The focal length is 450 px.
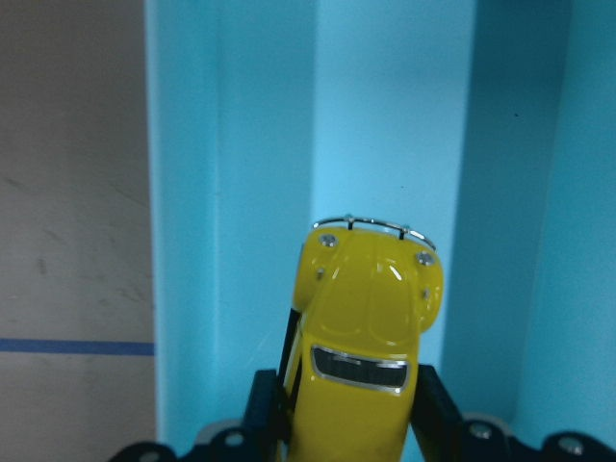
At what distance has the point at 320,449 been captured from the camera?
0.13 metres

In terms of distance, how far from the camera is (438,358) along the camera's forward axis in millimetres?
292

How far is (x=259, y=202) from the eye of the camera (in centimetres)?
27.4

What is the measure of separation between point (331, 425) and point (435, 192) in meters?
0.18

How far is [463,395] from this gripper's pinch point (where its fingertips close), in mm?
172

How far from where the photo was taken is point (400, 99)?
263mm

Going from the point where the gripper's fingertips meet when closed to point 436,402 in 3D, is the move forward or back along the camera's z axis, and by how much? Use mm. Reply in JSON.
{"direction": "back", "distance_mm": 31}

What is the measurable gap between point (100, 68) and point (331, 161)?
14.5 cm

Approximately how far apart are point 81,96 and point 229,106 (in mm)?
87

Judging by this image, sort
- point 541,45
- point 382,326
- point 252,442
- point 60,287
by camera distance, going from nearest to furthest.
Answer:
1. point 252,442
2. point 382,326
3. point 541,45
4. point 60,287

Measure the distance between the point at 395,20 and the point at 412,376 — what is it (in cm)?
20.7

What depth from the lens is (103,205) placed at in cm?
27.6

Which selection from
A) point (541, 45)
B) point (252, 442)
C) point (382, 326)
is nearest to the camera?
point (252, 442)

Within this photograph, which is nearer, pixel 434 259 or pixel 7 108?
pixel 434 259

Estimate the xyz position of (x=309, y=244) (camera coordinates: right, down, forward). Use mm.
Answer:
(0, 4, 142)

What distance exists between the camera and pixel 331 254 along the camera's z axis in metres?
0.14

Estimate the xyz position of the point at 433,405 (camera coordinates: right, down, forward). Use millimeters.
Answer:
(36, 50, 129)

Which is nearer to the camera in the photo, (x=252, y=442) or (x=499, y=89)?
(x=252, y=442)

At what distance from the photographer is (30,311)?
289 millimetres

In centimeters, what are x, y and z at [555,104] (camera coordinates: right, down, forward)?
(14.6, -7.5, 26.6)

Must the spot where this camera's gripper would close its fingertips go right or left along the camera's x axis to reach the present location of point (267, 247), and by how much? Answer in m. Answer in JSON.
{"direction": "left", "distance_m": 0.039}

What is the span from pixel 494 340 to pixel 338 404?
0.20 m

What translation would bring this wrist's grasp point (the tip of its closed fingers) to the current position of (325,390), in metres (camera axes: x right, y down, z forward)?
(-0.007, -0.013, -0.034)

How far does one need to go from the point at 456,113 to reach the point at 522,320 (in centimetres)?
14.0

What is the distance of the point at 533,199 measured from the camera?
0.28 m

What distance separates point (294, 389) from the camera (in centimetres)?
13.8

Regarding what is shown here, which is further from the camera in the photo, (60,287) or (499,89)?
(60,287)
